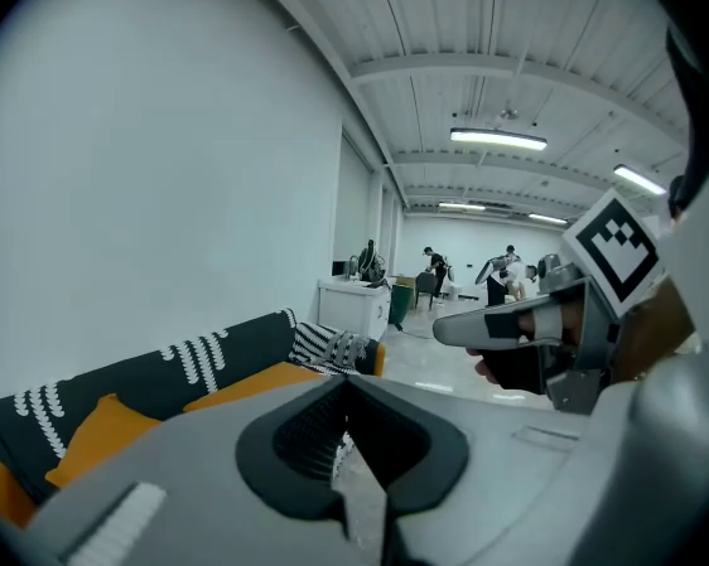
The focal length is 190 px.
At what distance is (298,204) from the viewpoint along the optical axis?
4.163 ft

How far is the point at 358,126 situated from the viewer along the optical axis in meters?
2.016

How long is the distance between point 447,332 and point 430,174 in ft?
14.162

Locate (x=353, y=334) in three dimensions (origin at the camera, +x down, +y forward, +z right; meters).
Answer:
(0.317, 1.140, -0.004)

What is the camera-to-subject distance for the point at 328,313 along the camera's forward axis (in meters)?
1.631

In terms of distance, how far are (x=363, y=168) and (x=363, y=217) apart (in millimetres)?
802

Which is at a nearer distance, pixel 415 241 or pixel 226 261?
pixel 226 261

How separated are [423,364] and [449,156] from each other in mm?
3215

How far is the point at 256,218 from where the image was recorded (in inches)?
37.98

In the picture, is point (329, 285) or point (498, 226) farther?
point (498, 226)

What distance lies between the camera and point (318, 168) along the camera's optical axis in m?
1.423

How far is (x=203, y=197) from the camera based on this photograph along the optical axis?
668 millimetres

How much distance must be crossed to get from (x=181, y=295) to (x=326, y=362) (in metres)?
0.846

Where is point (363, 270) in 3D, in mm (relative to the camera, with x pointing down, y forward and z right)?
(-122, 1819, 91)

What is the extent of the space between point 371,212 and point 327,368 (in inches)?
109.86

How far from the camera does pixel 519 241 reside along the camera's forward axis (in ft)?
12.975

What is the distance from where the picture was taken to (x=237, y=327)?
0.876m

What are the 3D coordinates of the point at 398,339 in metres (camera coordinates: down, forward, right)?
(0.777, 2.511, 0.597)

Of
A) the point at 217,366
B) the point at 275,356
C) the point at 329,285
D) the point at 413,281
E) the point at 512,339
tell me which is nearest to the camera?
the point at 512,339

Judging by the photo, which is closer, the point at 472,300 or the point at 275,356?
the point at 275,356

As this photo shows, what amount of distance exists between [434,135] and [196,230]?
124.95 inches

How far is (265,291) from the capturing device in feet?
3.565

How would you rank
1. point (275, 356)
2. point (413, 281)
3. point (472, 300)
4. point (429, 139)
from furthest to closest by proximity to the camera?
point (472, 300) → point (413, 281) → point (429, 139) → point (275, 356)
